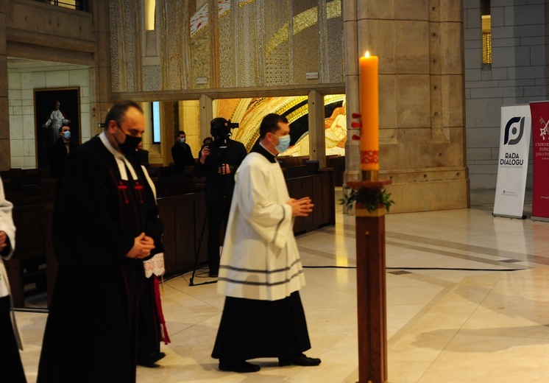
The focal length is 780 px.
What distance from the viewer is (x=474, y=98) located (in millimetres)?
18625

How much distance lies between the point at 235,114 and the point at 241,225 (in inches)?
752

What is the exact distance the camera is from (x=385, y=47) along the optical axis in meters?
13.6

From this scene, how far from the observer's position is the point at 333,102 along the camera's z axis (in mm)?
22484

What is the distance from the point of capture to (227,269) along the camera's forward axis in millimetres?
4766

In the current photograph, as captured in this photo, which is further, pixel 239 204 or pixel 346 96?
pixel 346 96

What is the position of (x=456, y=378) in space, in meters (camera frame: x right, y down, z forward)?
(1.07, 1.10, 4.57)

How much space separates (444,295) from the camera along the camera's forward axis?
22.8 feet

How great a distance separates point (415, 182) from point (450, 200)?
33.4 inches

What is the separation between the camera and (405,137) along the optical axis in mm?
13859

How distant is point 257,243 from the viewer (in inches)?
185

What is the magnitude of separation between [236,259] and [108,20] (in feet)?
55.3

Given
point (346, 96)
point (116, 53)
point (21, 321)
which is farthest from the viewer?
point (116, 53)

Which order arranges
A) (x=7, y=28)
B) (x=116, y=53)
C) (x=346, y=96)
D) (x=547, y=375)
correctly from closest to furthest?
(x=547, y=375) < (x=346, y=96) < (x=7, y=28) < (x=116, y=53)

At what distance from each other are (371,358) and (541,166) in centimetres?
903

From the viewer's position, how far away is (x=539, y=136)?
12.3 metres

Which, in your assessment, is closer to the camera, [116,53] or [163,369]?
[163,369]

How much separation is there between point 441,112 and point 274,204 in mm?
10134

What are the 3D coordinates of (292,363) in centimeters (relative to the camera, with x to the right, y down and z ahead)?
(11, 109, 496)

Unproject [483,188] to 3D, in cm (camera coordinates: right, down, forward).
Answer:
(497, -6, 1858)

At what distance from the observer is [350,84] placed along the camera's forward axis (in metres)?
13.8

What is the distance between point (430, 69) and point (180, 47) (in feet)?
26.0

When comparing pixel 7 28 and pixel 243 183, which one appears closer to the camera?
pixel 243 183
